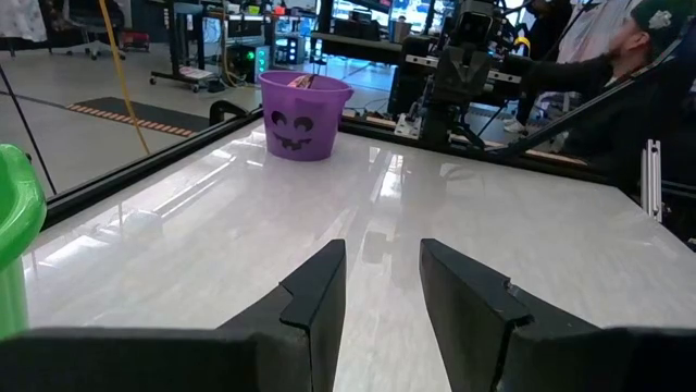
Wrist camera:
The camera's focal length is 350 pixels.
- closer one (the spot at pixel (530, 231), the spot at pixel (120, 163)): the spot at pixel (530, 231)
- the spot at pixel (65, 151) camera depth: 101.5 inches
- the spot at pixel (670, 45) depth: 23.3 inches
- the spot at pixel (530, 231) → the spot at pixel (120, 163) length: 110.8 inches
- distance from camera to the spot at pixel (424, 196): 20.4 inches
